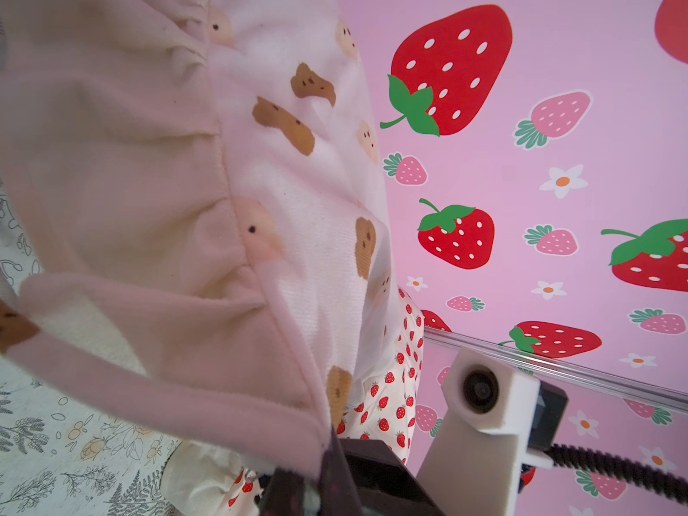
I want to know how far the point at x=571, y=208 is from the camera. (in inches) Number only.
22.5

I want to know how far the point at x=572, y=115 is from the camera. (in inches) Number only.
18.9

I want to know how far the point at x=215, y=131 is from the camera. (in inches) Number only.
4.2

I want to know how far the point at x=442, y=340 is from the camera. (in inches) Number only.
37.8

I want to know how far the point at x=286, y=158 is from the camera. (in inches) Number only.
5.1

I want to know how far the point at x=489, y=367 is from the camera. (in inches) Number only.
4.7

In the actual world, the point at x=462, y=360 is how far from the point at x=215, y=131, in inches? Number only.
5.3

